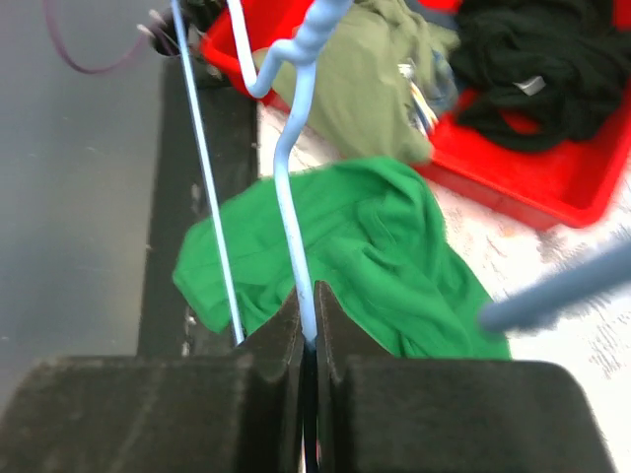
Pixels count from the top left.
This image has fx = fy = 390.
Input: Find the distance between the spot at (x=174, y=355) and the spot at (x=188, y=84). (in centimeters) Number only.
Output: 33.7
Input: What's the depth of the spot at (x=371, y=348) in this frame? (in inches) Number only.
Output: 3.3
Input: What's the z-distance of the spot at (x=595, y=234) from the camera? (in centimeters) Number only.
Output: 40.1
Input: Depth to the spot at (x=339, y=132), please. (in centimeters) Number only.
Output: 37.6
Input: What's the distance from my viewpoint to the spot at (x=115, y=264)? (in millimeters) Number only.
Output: 442
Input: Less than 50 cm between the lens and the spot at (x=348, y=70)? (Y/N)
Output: Y.
